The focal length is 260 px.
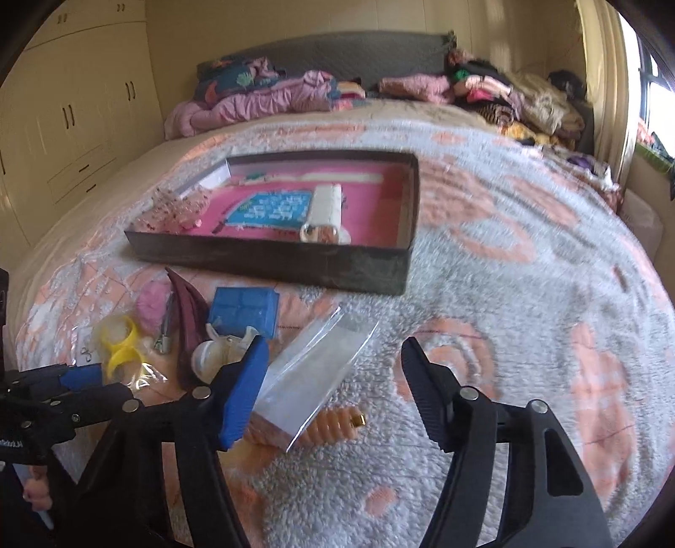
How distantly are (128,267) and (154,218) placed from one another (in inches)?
2.62

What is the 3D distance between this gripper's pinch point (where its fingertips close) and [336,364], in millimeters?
10

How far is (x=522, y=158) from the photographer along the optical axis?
42.7cm

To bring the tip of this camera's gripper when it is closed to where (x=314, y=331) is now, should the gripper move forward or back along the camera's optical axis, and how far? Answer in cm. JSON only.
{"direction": "forward", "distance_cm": 2.0}

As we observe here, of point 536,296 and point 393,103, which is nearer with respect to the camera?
point 536,296

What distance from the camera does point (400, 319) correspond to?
0.519 ft

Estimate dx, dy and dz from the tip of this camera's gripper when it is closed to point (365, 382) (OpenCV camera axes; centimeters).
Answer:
(1.6, 2.1, 0.4)

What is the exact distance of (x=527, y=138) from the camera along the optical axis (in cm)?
102.2

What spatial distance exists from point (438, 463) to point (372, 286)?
11.8cm

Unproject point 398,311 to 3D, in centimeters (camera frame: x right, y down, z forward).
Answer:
(4.0, 2.3, 16.3)

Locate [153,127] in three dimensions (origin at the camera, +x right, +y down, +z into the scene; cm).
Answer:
(-196.8, -162.4, 193.5)

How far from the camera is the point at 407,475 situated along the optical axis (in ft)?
0.30

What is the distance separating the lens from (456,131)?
0.58m

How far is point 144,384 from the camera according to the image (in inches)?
5.22

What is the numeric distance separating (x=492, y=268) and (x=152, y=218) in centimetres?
33.2

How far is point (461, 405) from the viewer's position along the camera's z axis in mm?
69

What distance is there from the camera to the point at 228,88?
1.06 metres

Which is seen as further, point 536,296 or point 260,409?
point 536,296

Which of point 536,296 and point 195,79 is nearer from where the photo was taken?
point 536,296

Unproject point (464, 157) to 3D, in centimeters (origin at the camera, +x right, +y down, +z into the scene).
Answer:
(24.4, -22.7, 40.9)

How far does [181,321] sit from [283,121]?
106.5 cm

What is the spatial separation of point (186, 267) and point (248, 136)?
2.029 feet

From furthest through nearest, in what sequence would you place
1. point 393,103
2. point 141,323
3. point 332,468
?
1. point 393,103
2. point 141,323
3. point 332,468

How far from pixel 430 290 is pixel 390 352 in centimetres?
5.5

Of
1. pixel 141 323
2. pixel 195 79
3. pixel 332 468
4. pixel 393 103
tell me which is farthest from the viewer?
pixel 195 79

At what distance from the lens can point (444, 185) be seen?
29.7 centimetres

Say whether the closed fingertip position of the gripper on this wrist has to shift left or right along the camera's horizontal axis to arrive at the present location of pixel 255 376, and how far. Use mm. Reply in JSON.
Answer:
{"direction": "left", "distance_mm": 33}
